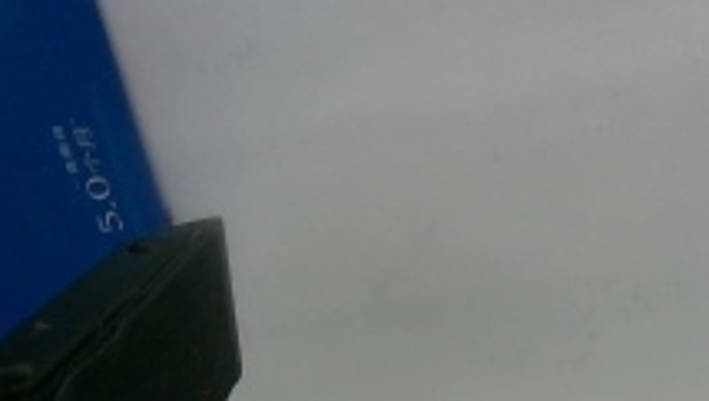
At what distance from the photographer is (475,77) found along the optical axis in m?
0.212

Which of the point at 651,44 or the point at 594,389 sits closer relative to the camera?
the point at 651,44

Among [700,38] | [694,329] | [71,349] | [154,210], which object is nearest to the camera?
[71,349]

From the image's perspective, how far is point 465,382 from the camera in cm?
24.1

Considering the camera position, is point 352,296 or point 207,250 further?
point 352,296

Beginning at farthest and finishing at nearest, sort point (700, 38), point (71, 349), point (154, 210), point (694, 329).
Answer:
point (154, 210)
point (694, 329)
point (700, 38)
point (71, 349)

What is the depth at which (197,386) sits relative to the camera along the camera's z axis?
0.290ft

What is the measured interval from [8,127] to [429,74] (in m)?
0.110

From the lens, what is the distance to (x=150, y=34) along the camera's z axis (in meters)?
0.234

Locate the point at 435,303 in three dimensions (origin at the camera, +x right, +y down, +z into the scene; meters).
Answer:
(0.027, 0.034, 0.235)

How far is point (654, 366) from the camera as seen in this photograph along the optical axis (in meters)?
0.222

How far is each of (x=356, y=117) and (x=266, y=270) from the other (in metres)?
0.061

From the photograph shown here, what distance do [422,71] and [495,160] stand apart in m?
0.035

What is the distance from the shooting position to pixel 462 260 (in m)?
0.229

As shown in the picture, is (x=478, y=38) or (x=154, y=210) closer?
(x=478, y=38)

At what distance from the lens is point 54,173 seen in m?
0.205

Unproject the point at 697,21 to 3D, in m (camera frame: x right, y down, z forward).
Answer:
(0.097, -0.051, 0.191)

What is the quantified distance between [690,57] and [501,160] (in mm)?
63

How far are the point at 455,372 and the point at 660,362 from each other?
0.068 metres

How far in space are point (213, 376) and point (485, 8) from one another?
0.482 feet

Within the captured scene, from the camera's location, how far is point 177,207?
0.816 feet

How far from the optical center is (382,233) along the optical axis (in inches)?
9.17

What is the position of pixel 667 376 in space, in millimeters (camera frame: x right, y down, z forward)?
(102, 58, 222)
